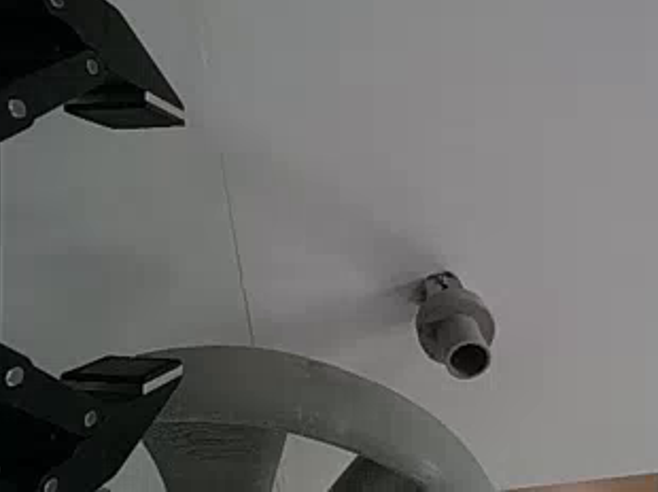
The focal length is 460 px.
From this photo, how wide is the peg?
(A) 0.4 in
(B) 0.7 in
(C) 2.6 in
(D) 1.4 in
C
Give the depth of the peg relative to the camera.
(A) 31.5 in
(B) 142.0 in
(C) 66.9 in
(D) 14.8 in
D
How far does the wheel lie from the point of view of this shot?
(A) 5.2 in
(B) 3.5 in
(C) 7.6 in
C
